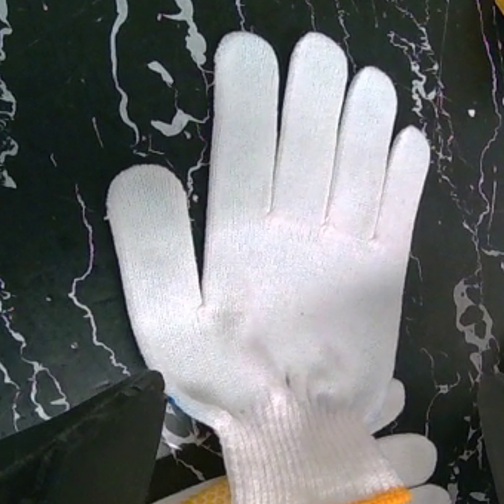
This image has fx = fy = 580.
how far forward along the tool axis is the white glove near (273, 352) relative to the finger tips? 0.070 m
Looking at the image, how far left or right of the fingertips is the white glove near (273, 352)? 0.022 m left
